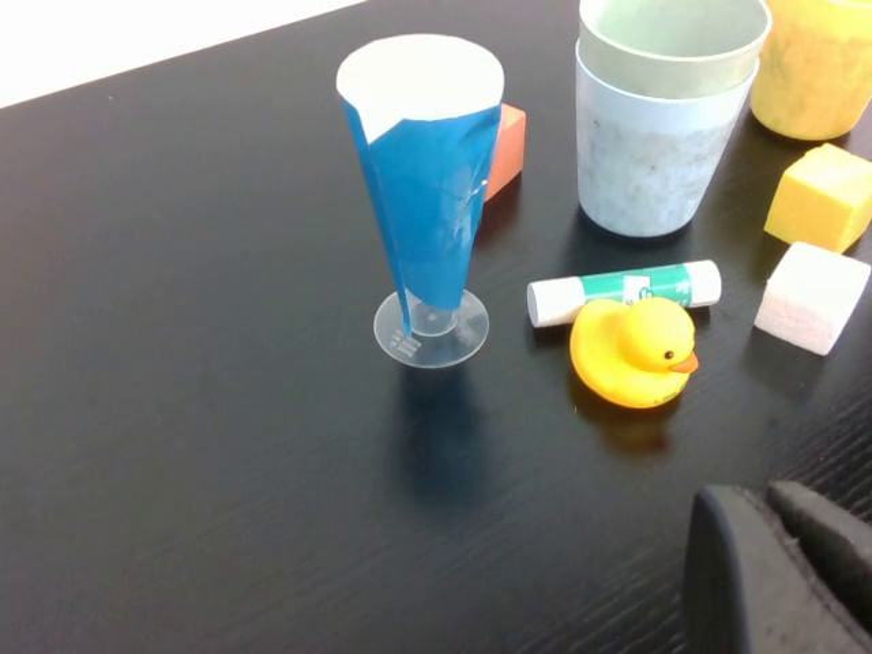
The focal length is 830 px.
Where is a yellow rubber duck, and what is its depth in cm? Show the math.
Pixel: (631, 353)
Edges: (571, 355), (692, 351)
Apparent size = sqrt((692 - 571)**2 + (355 - 351)**2) = 121 px
True size ~ 4.9 cm
Distance from the camera = focal length * true size / apparent size = 830 * 4.9 / 121 = 33.6 cm
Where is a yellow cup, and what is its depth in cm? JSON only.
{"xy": [812, 85], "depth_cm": 44.2}
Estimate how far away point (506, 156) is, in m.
0.44
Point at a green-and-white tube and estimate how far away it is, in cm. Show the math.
Pixel: (555, 300)
Edges: (527, 305), (720, 281)
Apparent size = sqrt((720 - 527)**2 + (305 - 281)**2) = 194 px
True size ~ 8.9 cm
Distance from the camera = focal length * true size / apparent size = 830 * 8.9 / 194 = 38.1 cm
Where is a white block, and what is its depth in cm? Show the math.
Pixel: (815, 285)
Edges: (791, 342), (829, 253)
Apparent size = sqrt((829 - 791)**2 + (342 - 253)**2) = 97 px
True size ~ 4.2 cm
Distance from the camera = focal length * true size / apparent size = 830 * 4.2 / 97 = 35.9 cm
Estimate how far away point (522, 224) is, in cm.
43.7
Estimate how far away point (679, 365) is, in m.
0.33
